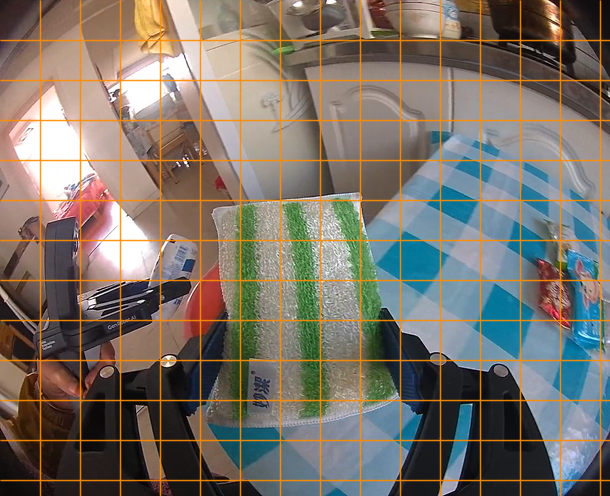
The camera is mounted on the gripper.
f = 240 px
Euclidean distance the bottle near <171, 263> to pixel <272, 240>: 153 mm.
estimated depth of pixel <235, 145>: 564 mm.
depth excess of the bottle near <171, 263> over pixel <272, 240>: 92 mm.
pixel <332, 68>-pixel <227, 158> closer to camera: Pixel <332, 68>.
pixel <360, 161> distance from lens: 636 mm.
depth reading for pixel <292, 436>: 138 mm.
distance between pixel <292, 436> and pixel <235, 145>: 628 mm.
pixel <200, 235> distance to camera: 1406 mm.
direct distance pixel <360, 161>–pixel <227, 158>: 375 mm.
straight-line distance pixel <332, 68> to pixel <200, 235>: 1261 mm.
